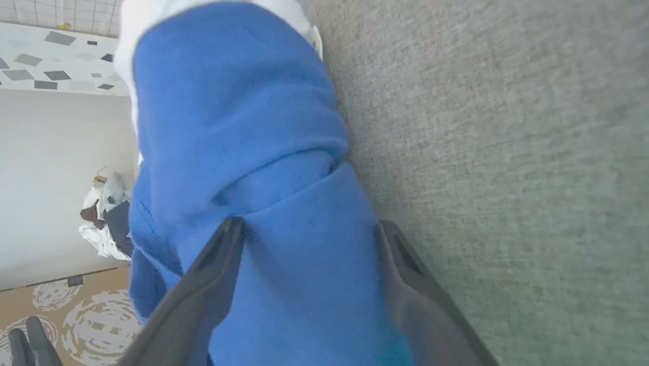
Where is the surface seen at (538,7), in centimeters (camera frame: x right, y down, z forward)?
(5.3, -4.4, 8.7)

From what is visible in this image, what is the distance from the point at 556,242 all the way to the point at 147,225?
0.158 meters

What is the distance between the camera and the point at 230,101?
0.106 metres

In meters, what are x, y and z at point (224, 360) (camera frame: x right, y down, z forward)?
(-0.035, 0.063, 0.111)

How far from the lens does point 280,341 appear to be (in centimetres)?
10.2

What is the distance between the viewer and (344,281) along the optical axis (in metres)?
0.098

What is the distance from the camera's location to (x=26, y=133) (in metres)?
1.050

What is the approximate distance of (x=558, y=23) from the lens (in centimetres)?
8.4

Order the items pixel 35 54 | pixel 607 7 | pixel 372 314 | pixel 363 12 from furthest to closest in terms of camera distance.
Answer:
pixel 35 54, pixel 363 12, pixel 372 314, pixel 607 7

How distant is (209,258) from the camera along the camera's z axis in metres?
0.085

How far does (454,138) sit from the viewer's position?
10.6cm

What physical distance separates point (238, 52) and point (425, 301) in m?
0.092

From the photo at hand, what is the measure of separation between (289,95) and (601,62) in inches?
3.10

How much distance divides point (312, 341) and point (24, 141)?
141.3cm

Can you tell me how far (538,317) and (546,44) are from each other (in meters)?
0.071

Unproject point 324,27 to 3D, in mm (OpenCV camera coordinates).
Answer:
(0, -67, 145)

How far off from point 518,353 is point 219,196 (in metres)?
0.101

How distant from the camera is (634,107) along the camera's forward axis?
0.075 m

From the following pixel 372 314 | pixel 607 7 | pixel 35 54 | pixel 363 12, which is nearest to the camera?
pixel 607 7

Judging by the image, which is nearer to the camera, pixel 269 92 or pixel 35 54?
pixel 269 92

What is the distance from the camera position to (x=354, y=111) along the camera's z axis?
135mm

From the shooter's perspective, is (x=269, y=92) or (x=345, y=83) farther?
(x=345, y=83)

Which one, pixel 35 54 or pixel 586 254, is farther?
pixel 35 54
